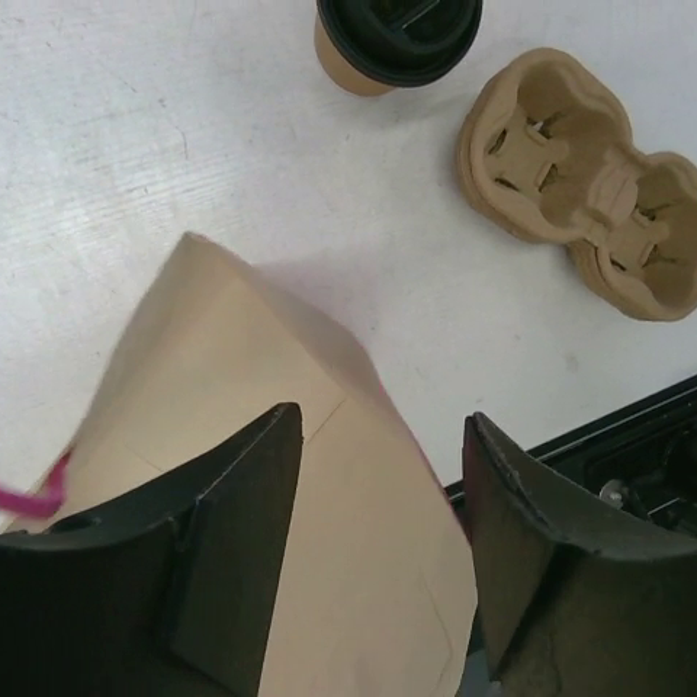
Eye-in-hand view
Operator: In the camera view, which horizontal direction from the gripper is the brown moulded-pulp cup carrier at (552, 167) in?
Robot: Right.
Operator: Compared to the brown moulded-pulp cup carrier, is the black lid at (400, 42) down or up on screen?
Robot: Up.
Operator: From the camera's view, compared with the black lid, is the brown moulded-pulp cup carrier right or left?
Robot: Right.
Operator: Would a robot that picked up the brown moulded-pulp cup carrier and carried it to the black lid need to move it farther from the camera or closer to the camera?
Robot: Closer.
